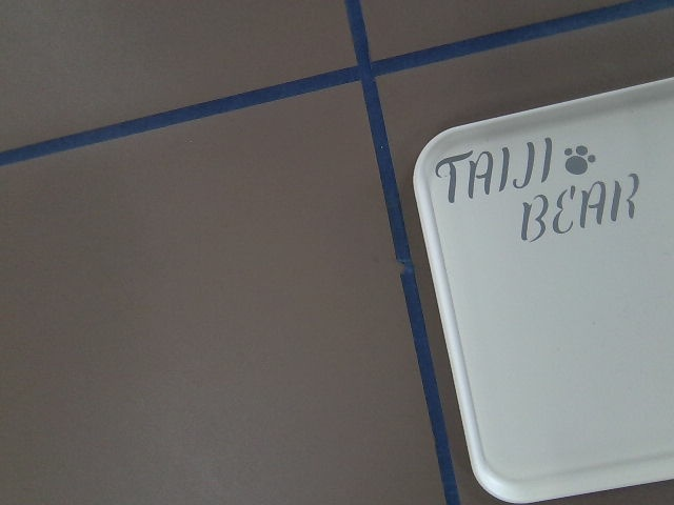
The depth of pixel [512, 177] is 33.0 centimetres.
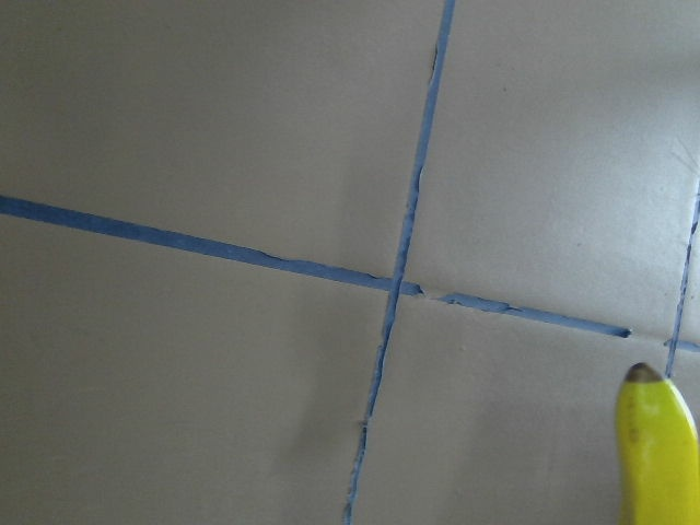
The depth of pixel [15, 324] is 28.2 centimetres.
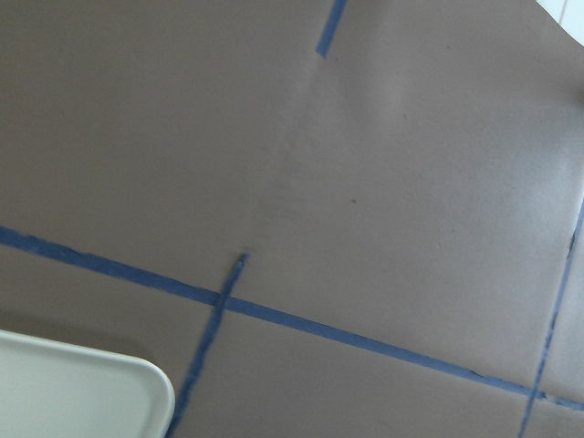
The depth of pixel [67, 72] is 25.5 centimetres.
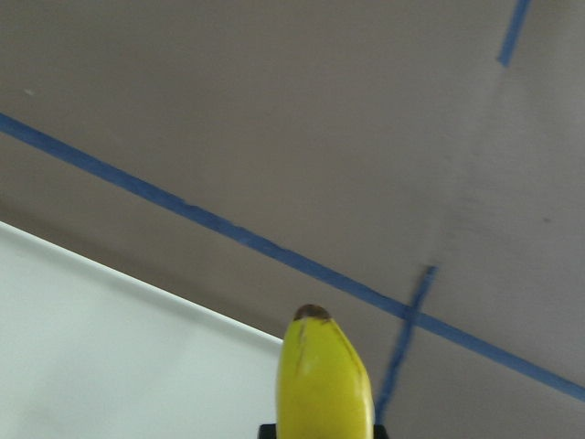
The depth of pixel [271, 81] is 28.4 centimetres.
